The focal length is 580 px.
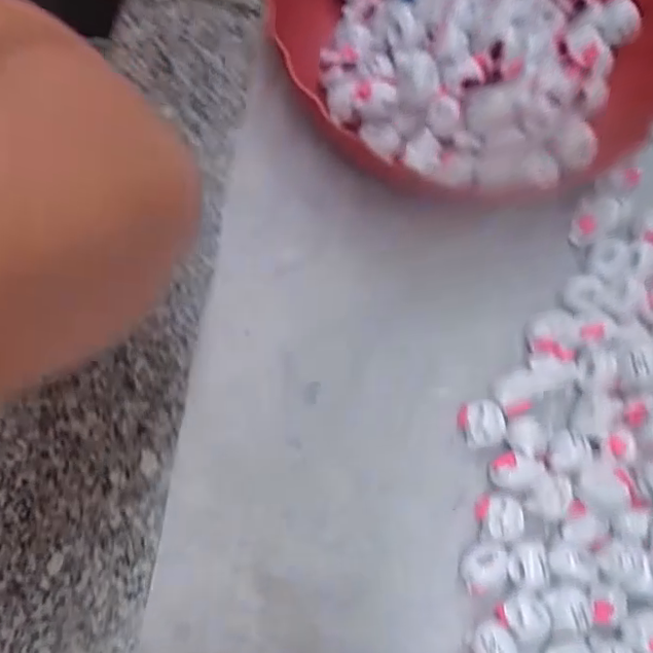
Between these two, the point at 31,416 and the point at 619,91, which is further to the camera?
the point at 619,91

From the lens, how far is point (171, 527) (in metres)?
0.289

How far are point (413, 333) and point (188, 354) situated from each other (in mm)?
130

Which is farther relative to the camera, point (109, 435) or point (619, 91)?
point (619, 91)

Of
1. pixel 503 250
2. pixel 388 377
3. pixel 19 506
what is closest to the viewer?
pixel 19 506

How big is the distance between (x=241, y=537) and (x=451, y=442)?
130 mm

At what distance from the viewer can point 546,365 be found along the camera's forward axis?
0.348m

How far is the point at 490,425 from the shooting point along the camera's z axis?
32.1 cm

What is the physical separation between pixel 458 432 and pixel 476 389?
1.06 inches

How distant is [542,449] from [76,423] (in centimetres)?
25.8

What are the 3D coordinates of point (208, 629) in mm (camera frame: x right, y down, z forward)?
(-61, 157, 274)

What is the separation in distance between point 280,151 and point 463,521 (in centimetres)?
24.5

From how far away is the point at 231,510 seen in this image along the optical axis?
0.981ft

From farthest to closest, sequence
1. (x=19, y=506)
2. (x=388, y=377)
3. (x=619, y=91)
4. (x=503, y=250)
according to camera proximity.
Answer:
(x=619, y=91) → (x=503, y=250) → (x=388, y=377) → (x=19, y=506)

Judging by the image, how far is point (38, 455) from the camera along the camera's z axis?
0.289 meters

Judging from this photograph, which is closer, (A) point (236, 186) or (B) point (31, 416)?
(B) point (31, 416)

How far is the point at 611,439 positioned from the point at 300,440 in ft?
0.569

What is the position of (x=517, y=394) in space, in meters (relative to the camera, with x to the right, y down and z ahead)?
(0.107, 0.042, 0.342)

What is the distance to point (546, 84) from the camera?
15.33 inches

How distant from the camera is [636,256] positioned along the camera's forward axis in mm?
384

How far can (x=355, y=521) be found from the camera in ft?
1.005

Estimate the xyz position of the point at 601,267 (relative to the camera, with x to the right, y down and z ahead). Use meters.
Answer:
(0.160, -0.030, 0.375)

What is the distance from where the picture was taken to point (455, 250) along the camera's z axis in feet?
1.196
